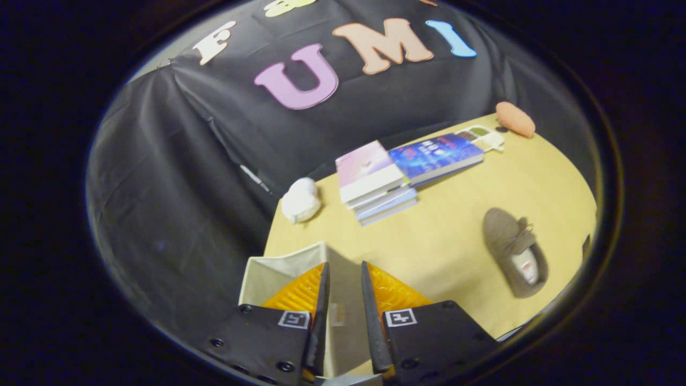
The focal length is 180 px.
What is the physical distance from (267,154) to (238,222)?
1.257 ft

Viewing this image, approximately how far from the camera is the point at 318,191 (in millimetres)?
691

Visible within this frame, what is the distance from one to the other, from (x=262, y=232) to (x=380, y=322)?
2.617ft

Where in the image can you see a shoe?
[514,252]

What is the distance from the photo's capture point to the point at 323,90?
0.574 m

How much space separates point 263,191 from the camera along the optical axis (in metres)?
0.820

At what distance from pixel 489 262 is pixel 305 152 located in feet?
2.676

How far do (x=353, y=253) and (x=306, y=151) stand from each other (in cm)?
57.9

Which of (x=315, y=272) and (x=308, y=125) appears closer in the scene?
(x=315, y=272)

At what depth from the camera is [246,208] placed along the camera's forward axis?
0.701 m

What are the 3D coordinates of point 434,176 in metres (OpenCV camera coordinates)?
(0.225, -0.069, 0.414)

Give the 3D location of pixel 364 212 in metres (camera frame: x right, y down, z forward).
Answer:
(0.042, 0.037, 0.442)

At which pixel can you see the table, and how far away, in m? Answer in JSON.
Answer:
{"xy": [445, 236], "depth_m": 0.333}

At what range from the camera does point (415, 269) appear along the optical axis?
31.6 centimetres

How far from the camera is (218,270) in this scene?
1.530 feet

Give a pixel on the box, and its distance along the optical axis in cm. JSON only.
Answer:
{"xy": [268, 273], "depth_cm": 30.2}

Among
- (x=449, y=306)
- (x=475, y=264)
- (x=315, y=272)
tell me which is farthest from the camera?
(x=475, y=264)

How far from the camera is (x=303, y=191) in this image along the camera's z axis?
54.6cm

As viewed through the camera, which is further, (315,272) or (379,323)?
(315,272)

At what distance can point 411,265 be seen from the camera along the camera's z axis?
32.6 centimetres
